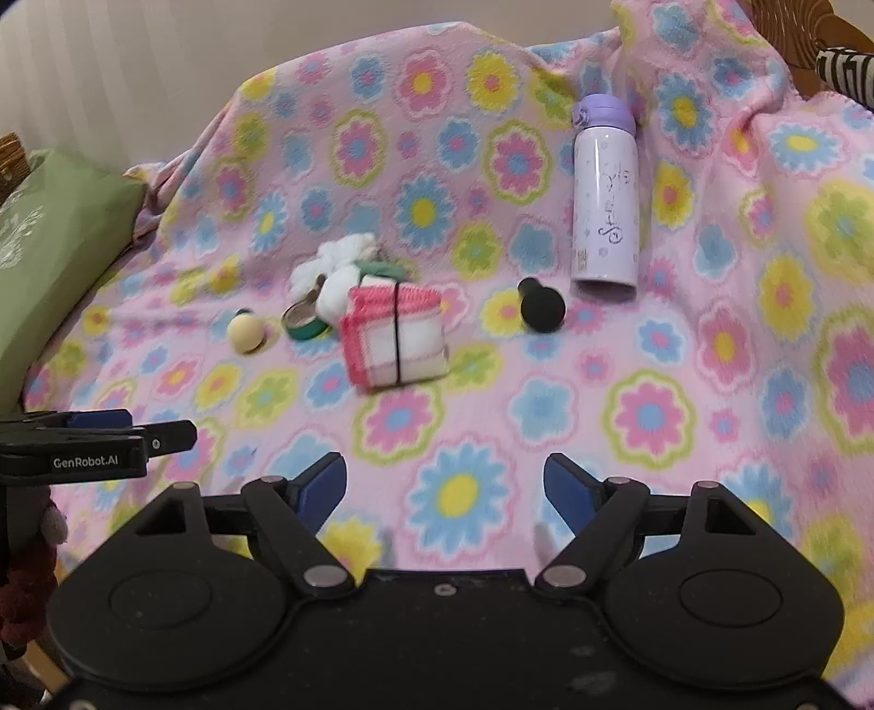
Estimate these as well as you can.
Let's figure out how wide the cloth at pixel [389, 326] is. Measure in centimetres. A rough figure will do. Close to 7 centimetres.
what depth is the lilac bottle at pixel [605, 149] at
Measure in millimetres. About 309 millimetres.
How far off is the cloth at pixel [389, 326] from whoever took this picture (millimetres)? The cloth at pixel [389, 326] sits about 294 millimetres away.
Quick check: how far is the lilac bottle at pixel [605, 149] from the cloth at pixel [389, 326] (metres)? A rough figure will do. roughly 0.25 metres
